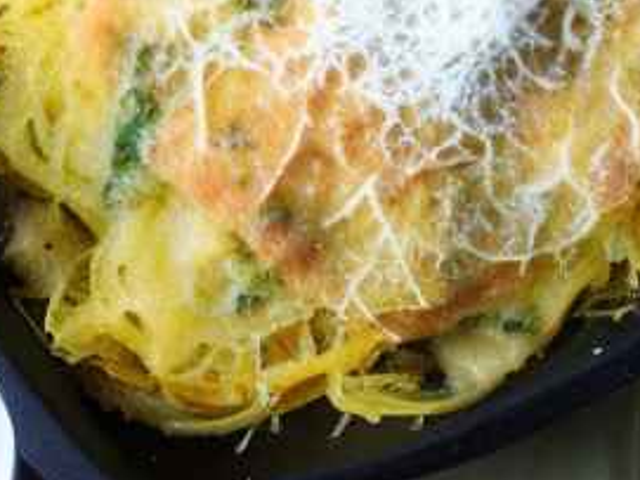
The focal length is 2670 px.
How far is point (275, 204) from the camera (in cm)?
74.9
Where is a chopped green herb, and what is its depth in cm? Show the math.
Location: (131, 138)
Edge pixels: (112, 199), (145, 88)
Size in pixels = √((145 - 112)² + (199 - 88)²) = 116 px
Real size ≈ 3.3 cm
Depth = focal length × real size / size in pixels = 2670 × 3.3 / 116 = 76.0 cm
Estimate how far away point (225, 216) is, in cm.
75.3
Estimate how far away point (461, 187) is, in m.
0.745
